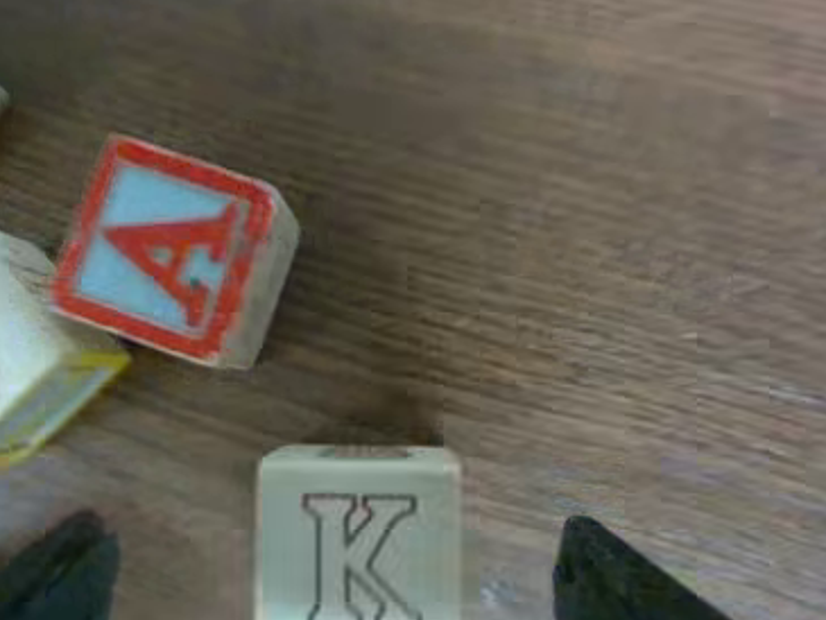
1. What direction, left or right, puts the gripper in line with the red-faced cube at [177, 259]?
Looks like left.
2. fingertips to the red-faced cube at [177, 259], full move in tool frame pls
The gripper should go 0.025 meters to the left, 0.025 meters up and 0.038 meters forward.
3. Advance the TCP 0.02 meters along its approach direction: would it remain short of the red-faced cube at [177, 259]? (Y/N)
Y.
